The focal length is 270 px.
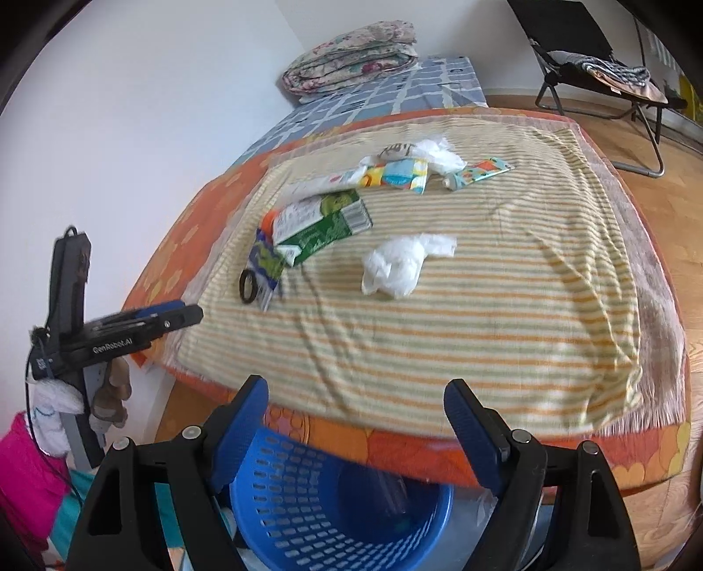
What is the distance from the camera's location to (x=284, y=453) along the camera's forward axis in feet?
1.111

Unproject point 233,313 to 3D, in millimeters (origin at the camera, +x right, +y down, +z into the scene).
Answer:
(-151, 10, 315)

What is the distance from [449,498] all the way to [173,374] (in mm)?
384

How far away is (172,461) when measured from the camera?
2.13 inches

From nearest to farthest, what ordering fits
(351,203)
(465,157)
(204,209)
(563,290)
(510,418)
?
1. (510,418)
2. (563,290)
3. (351,203)
4. (465,157)
5. (204,209)

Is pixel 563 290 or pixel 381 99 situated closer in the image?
pixel 563 290

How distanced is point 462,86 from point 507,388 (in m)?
0.872

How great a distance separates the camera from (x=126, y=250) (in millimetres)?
648

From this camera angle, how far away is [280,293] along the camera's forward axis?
29.3 cm

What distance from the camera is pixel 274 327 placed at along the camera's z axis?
27.6 cm

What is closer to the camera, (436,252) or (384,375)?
(384,375)

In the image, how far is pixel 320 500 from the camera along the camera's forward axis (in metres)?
0.374

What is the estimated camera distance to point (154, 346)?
392 millimetres

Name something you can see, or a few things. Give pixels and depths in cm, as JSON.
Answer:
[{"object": "green-and-white carton", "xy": [321, 224], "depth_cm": 27.7}, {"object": "blue basket", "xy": [308, 505], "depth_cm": 34.0}, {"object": "long white wrapper", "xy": [352, 179], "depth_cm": 26.2}, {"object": "crumpled white bag", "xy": [398, 266], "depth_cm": 21.5}]

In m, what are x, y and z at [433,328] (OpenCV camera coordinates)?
(0.064, 0.018, 0.209)

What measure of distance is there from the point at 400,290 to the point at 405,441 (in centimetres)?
11.9

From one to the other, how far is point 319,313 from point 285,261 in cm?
6.6

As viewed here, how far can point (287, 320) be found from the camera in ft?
0.896
